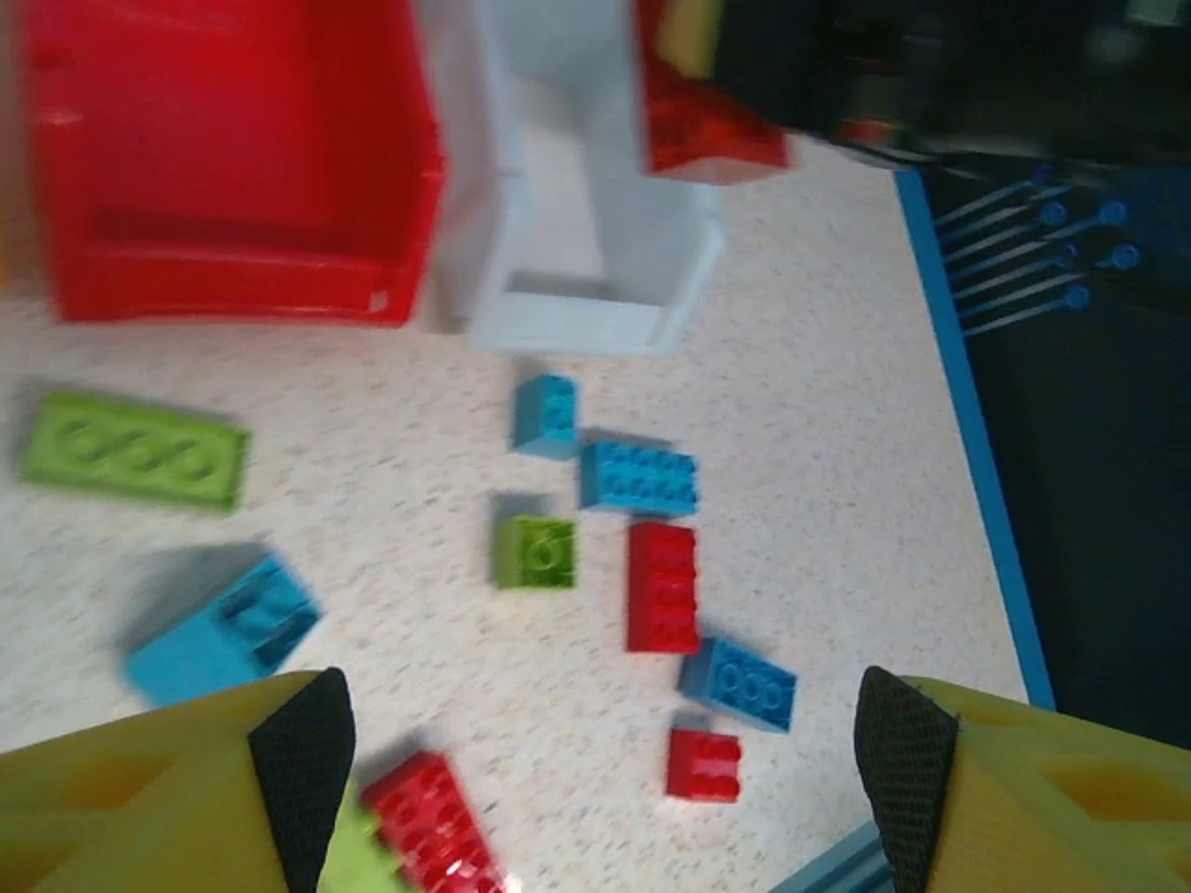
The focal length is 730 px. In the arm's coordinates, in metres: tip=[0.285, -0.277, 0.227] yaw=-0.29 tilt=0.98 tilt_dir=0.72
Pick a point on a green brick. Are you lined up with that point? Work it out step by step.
Green brick: at (97, 445)
Spot straight below the gripper: (237, 684)
Gap right in the image ≈ -0.056 m
Gap up in the image ≈ 0.076 m
Image right, in the arm's axes = (cos(yaw), sin(yaw)) = (cos(-0.29), sin(-0.29)) = (0.958, -0.286)
Image up, in the arm's axes = (-sin(yaw), cos(yaw)) = (0.286, 0.958)
Move = gap right * image right + gap up * image up = -0.056 * (0.958, -0.286) + 0.076 * (0.286, 0.958) = (-0.032, 0.089) m
New position = tip + move = (0.285, -0.277) + (-0.032, 0.089) = (0.253, -0.188) m
Length of the move = sqrt((-0.032)^2 + 0.089^2) = 0.095 m
Lined up (within 0.02 m)? 0.095 >= 0.02, so no
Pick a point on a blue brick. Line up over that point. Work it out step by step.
Blue brick: at (726, 678)
Spot straight below the gripper: (237, 684)
Gap right in the image ≈ 0.228 m
Gap up in the image ≈ 0.003 m
Image right, in the arm's axes = (cos(yaw), sin(yaw)) = (cos(-0.29), sin(-0.29)) = (0.958, -0.286)
Image up, in the arm's axes = (-sin(yaw), cos(yaw)) = (0.286, 0.958)
Move = gap right * image right + gap up * image up = 0.228 * (0.958, -0.286) + 0.003 * (0.286, 0.958) = (0.219, -0.062) m
New position = tip + move = (0.285, -0.277) + (0.219, -0.062) = (0.504, -0.339) m
Length of the move = sqrt(0.219^2 + (-0.062)^2) = 0.228 m
Lined up before the move (within 0.02 m)? 0.228 >= 0.02, so no
